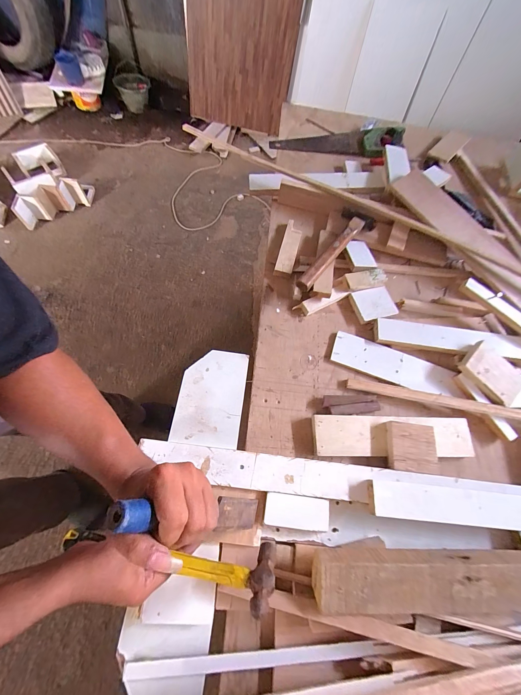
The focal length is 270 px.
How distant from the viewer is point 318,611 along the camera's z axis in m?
0.352

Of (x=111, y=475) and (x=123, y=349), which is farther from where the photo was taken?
(x=123, y=349)

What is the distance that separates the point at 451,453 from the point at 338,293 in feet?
1.242

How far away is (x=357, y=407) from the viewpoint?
1.677 ft

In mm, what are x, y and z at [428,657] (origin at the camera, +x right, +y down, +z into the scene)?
(216, 399, 349)

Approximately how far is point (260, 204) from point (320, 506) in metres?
1.702

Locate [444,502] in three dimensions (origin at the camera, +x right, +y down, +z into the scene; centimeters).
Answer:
(28.5, 24.1, 42.0)

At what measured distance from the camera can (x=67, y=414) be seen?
31.5 centimetres

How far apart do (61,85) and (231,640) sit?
241.9 cm

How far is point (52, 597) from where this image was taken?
0.919 ft

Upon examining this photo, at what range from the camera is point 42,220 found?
1403mm

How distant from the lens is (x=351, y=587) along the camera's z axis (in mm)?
354

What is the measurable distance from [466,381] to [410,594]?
386 millimetres

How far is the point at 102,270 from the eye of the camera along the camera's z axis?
140.8 centimetres

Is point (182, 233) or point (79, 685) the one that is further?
point (182, 233)

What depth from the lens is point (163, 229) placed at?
1.539m

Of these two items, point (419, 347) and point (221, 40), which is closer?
point (419, 347)

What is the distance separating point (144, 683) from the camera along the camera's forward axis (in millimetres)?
340

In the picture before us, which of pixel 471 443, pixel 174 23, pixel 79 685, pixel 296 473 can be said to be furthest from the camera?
pixel 174 23

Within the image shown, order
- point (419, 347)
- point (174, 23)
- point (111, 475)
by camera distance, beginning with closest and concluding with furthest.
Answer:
point (111, 475), point (419, 347), point (174, 23)

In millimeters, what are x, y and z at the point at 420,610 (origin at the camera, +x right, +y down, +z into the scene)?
(214, 351, 363)

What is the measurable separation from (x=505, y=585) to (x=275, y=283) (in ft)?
2.070

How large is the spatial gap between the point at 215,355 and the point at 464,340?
529mm
